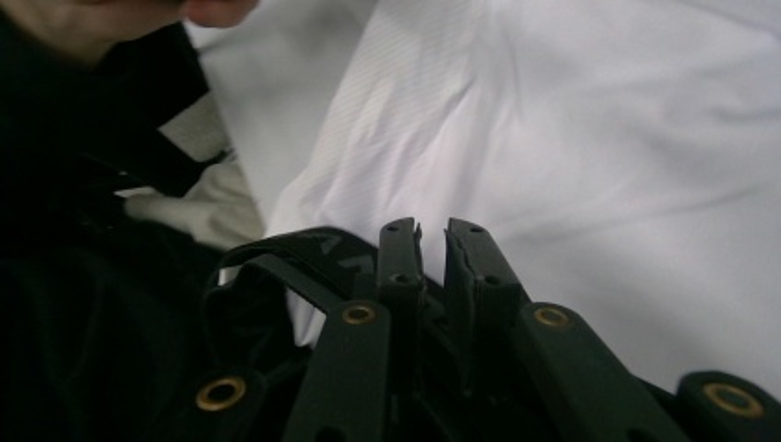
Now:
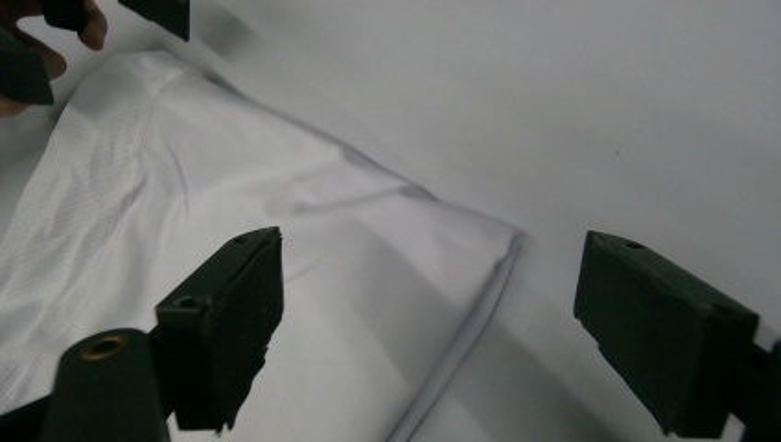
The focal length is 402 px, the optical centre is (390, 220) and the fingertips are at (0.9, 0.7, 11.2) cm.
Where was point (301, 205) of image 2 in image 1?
[720, 111]
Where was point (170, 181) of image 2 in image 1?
[502, 81]
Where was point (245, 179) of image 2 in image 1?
[609, 79]
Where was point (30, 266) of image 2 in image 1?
[351, 172]
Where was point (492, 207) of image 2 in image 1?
out of view
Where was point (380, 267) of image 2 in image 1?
out of view
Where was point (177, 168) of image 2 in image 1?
[513, 64]
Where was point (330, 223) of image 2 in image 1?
[765, 137]
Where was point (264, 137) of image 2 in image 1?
[643, 22]
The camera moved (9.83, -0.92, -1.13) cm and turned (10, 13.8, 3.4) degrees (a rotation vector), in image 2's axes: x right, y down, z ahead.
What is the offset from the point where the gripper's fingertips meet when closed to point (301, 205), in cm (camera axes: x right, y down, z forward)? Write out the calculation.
Match in image 1: (720, 111)
Lens distortion: small
Without the rotation = (720, 111) rotated by (-10, -13.8, -3.4) degrees = (572, 180)
Disparity in x = 572 - 301 = 271 px
Pixels from centre = 572 - 390 = 182 px
Depth = (focal length * move right - pixels from centre * move ahead) / disparity = (402 * 9.83 - 182 * (-1.13)) / 271 = (3951.66 - (-205.66)) / 271 = 4157.32 / 271 = 15.3 cm
Right of the camera = (x - centre x) * depth / focal length = (301 - 390) * 15.3 / 402 = -3.4 cm
Down from the camera = (y - centre y) * depth / focal length = (205 - 220) * 15.3 / 402 = -0.6 cm
From the fingertips = (right, down, depth) - fingertips = (-3.4, -0.6, 15.3) - (0.9, 0.7, 11.2) = (-4.3, -1.3, 4.1) cm
Is that point where the fingertips would close? no
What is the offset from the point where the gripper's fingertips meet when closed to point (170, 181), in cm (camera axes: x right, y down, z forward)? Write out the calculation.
Match in image 1: (502, 81)
Lens distortion: small
Without the rotation = (502, 81) rotated by (-10, -13.8, -3.4) degrees = (394, 156)
Disparity in x = 394 - 170 = 224 px
Pixels from centre = 394 - 390 = 4 px
Depth = (focal length * move right - pixels from centre * move ahead) / disparity = (402 * 9.83 - 4 * (-1.13)) / 224 = (3951.66 - (-4.52)) / 224 = 3956.18 / 224 = 17.7 cm
Right of the camera = (x - centre x) * depth / focal length = (170 - 390) * 17.7 / 402 = -9.7 cm
Down from the camera = (y - centre y) * depth / focal length = (181 - 220) * 17.7 / 402 = -1.7 cm
From the fingertips = (right, down, depth) - fingertips = (-9.7, -1.7, 17.7) - (0.9, 0.7, 11.2) = (-10.6, -2.4, 6.5) cm
Is that point where the fingertips would close? no
